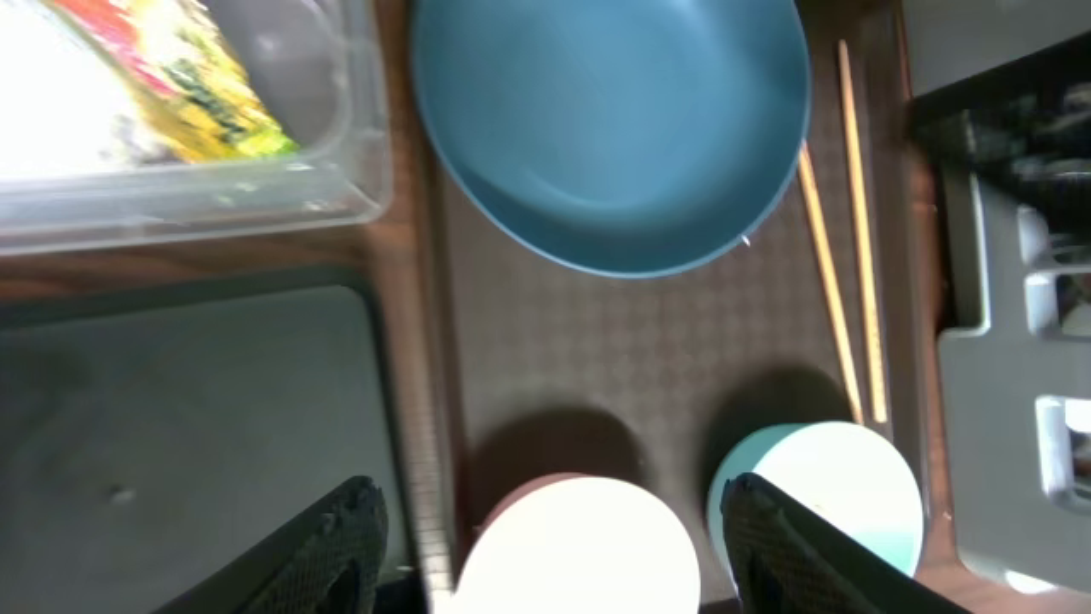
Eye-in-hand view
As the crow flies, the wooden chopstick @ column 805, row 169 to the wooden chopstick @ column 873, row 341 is 11.7 cm.
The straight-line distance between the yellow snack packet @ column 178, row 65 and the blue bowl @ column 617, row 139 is 21.4 cm.
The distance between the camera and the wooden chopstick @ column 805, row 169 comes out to 34.1 cm.
